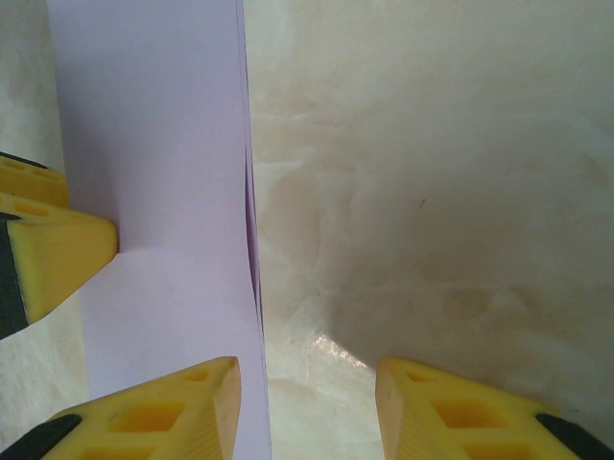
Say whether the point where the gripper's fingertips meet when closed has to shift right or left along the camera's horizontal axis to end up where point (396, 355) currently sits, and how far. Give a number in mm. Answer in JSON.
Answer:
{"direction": "right", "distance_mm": 21}

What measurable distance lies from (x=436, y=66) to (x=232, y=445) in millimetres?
96

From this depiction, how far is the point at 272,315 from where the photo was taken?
11.5 centimetres

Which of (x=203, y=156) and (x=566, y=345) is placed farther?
(x=203, y=156)

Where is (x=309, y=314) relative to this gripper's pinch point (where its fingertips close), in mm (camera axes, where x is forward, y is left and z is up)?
(13, 0, 13)

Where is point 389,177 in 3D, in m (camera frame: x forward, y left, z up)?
(0.088, -0.019, 0.013)

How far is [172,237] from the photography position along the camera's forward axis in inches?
5.53

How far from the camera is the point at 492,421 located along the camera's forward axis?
6.7 centimetres

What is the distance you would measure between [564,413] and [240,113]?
4.24 inches

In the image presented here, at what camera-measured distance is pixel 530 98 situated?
7.0cm

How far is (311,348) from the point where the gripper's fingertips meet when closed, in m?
0.014

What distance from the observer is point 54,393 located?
0.233 metres

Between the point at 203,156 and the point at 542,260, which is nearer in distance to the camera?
the point at 542,260

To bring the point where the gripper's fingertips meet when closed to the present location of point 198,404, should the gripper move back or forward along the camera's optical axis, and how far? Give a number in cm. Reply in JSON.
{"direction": "back", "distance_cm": 2.6}

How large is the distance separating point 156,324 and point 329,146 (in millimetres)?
106

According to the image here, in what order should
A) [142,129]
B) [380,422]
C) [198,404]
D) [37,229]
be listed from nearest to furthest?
[198,404], [380,422], [37,229], [142,129]

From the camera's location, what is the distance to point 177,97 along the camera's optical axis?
12.9cm

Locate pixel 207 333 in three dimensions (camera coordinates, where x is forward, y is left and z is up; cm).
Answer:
(13.4, 3.5, -3.6)

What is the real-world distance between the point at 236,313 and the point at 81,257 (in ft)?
0.191

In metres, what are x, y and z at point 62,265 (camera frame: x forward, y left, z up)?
(0.123, 0.080, -0.010)

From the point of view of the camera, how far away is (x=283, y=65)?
0.102 m

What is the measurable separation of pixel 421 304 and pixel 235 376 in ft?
0.153

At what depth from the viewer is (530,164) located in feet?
0.233

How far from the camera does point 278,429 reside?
4.68 inches

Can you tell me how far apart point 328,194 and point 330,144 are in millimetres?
13

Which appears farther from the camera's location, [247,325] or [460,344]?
[247,325]

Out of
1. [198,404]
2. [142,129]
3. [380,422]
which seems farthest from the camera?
[142,129]
